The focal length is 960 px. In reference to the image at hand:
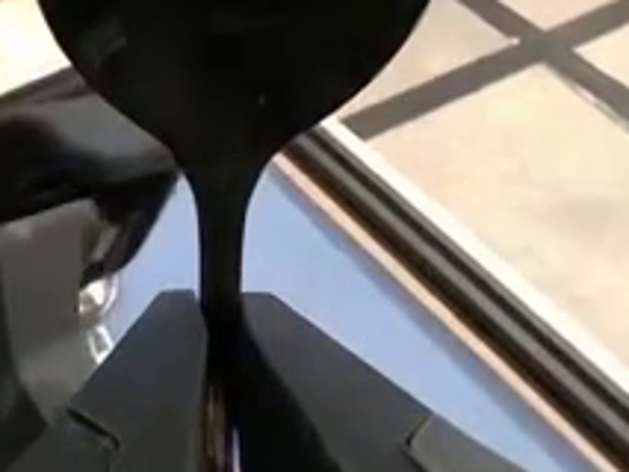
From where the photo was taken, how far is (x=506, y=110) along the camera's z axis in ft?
5.92

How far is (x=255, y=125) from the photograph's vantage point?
100 millimetres

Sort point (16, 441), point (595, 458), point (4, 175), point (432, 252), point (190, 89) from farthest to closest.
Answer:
point (432, 252)
point (595, 458)
point (4, 175)
point (16, 441)
point (190, 89)

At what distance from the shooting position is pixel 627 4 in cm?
204.9

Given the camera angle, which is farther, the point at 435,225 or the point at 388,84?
the point at 388,84

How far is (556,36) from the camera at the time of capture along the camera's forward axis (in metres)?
1.96

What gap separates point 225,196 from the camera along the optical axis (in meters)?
0.10

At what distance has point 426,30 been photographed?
1964 millimetres

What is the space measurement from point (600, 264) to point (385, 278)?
115.4cm

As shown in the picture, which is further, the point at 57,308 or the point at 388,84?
the point at 388,84

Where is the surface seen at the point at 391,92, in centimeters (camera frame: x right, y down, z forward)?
(13.5, -26.7, 182.8)

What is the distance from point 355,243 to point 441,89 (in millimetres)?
1382

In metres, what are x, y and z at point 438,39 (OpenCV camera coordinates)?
(0.235, -0.387, 1.941)

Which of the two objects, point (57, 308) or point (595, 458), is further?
point (595, 458)

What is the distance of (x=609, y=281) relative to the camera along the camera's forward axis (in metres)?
1.54

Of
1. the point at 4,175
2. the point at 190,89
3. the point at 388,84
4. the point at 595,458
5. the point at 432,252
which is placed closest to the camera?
the point at 190,89

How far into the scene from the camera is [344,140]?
537 millimetres

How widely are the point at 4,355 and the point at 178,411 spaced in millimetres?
78

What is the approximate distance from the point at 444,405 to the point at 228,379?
35.3 cm

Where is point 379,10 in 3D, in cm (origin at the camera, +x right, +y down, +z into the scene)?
(0.6, -2.2, 9.7)

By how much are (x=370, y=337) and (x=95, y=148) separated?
0.983ft

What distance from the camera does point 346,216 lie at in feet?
1.68

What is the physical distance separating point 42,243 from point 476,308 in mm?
340
